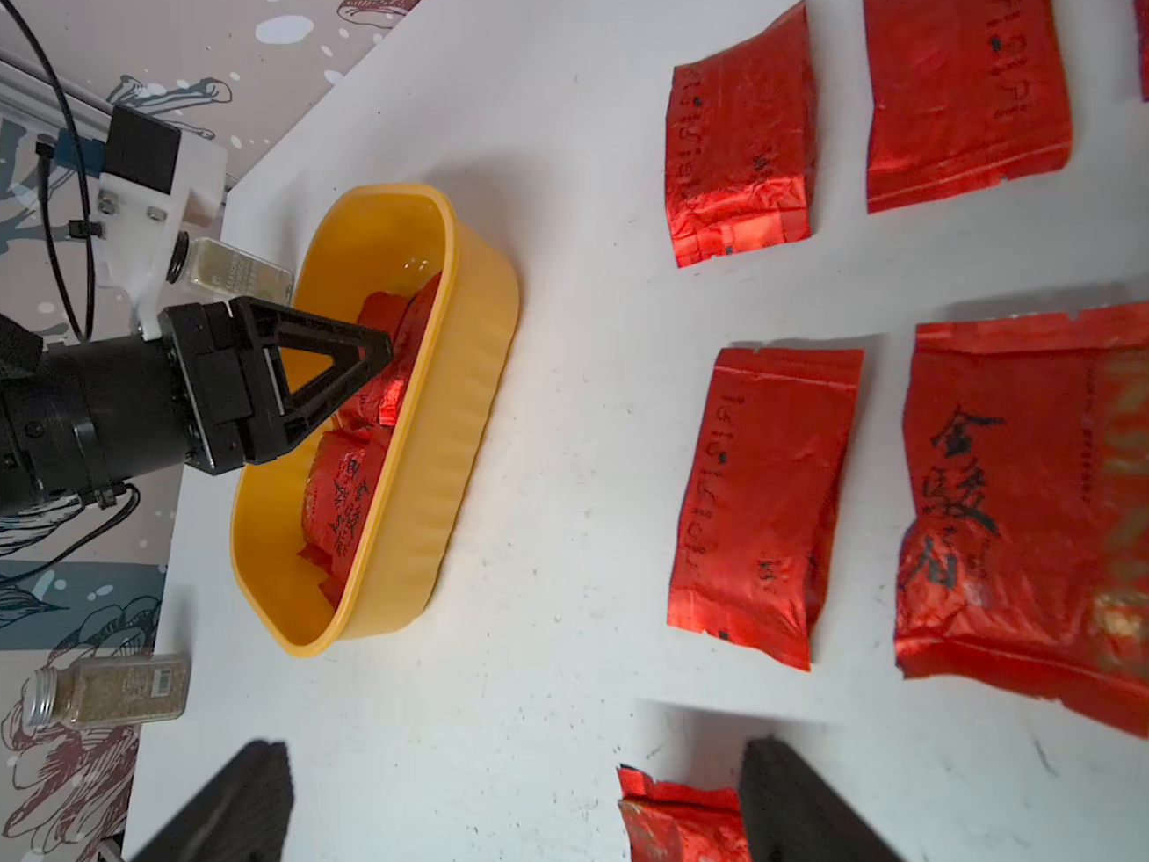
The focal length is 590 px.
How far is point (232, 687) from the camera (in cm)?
49.9
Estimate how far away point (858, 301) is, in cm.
21.7
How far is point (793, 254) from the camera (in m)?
0.24
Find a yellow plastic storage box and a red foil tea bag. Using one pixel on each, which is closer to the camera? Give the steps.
Yellow plastic storage box: at (393, 237), depth ≈ 39.6 cm
Red foil tea bag: at (1036, 443), depth ≈ 15.6 cm
Comparison: 15.6 < 39.6
Closer to the camera: red foil tea bag
